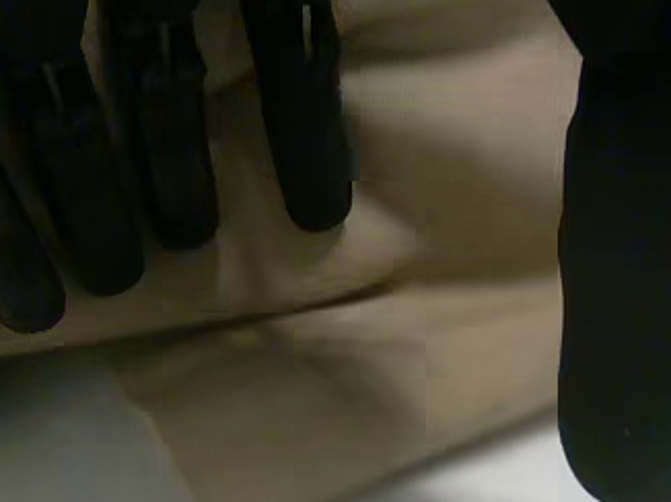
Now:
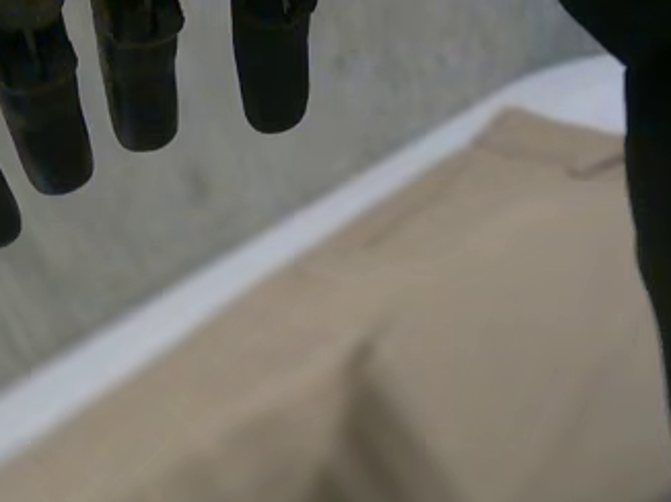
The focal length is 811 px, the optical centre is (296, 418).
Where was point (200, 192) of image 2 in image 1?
out of view
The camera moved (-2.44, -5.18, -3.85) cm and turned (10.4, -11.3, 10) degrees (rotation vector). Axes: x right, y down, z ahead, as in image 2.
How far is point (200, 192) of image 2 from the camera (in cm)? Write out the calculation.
Same point in image 1: out of view, so can't triangulate
Depth ≈ 75.4 cm
